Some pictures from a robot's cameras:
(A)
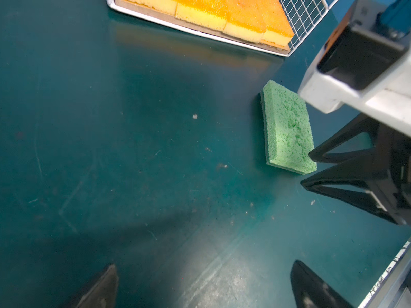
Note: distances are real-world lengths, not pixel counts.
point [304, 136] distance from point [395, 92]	15.5 cm.
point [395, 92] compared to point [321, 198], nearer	Point [395, 92].
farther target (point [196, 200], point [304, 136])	Point [304, 136].
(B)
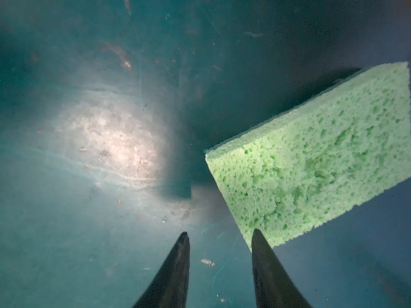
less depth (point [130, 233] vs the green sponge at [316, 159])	The green sponge at [316, 159].
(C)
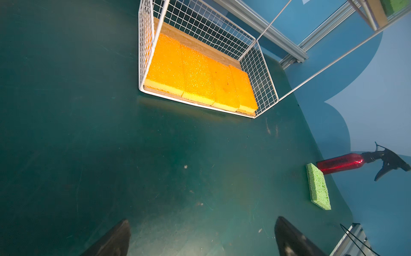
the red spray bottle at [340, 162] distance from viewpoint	48.1 cm.
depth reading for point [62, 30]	21.5 cm.
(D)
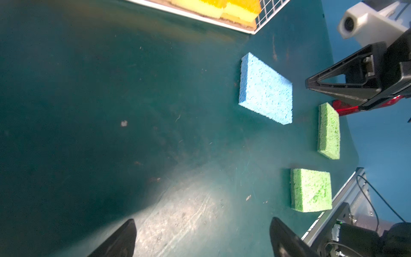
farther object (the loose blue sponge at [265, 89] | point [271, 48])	Point [271, 48].
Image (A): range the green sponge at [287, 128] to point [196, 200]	15.0 cm.
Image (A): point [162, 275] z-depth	12.7 cm.
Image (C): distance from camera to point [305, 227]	35.7 cm.
